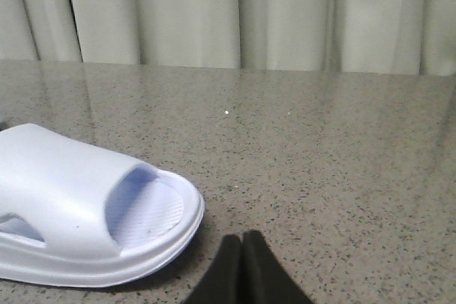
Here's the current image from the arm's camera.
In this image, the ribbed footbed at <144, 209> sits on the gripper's left.
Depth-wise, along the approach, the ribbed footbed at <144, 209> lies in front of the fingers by eleven centimetres.
